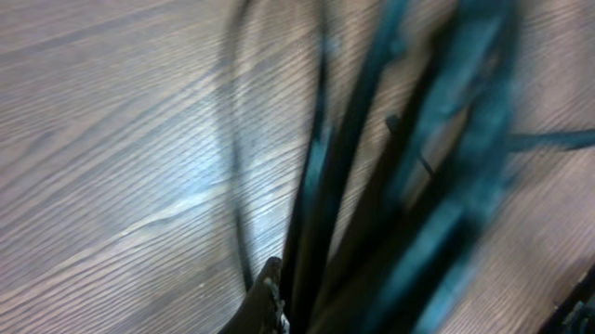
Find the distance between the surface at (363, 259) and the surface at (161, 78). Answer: ~29.5 cm
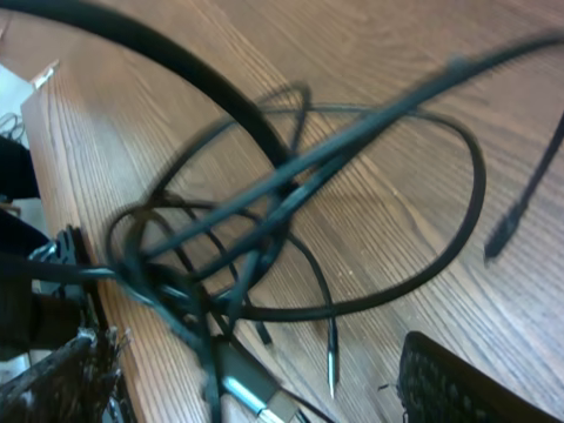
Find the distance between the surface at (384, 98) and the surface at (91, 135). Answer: ~48.0 cm
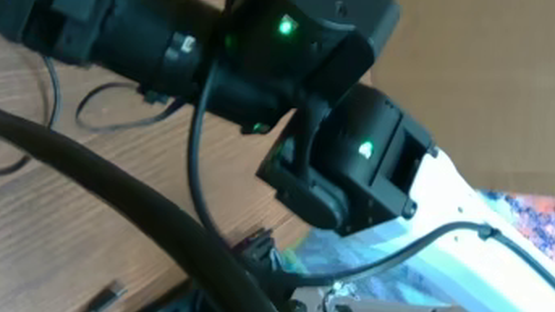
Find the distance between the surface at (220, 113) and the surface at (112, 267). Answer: ~34.3 cm
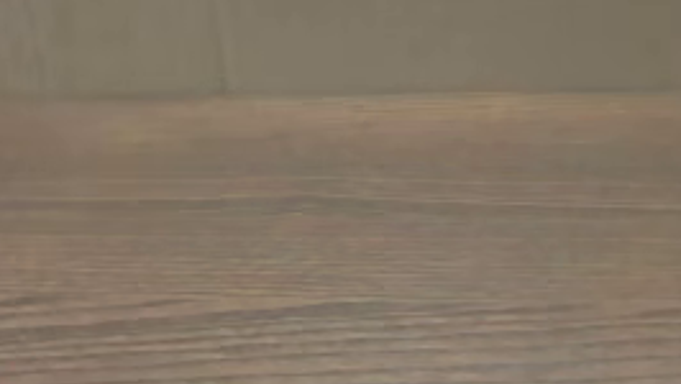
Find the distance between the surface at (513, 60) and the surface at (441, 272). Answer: ~24.1 cm
